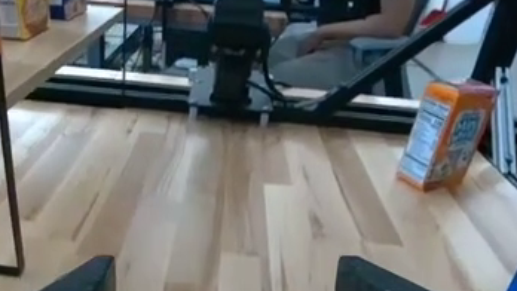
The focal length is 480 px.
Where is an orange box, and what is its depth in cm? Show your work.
Position in the image: (455, 115)
Endpoints: (428, 189), (465, 81)
Size in the image = sqrt((465 - 428)^2 + (189 - 81)^2) = 114 px
Actual size ≈ 12.9 cm
Distance from the camera = focal length * actual size / size in the image = 480 * 12.9 / 114 = 54.3 cm
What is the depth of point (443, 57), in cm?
189.7
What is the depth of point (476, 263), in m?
0.450
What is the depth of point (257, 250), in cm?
44.5
